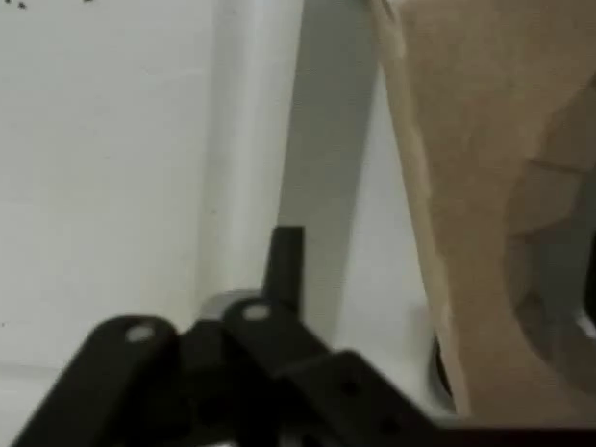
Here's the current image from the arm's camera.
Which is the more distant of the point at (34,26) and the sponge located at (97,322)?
not in this picture
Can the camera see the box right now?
yes
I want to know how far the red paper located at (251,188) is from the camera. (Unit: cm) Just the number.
not visible
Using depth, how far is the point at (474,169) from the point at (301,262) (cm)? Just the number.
4.1
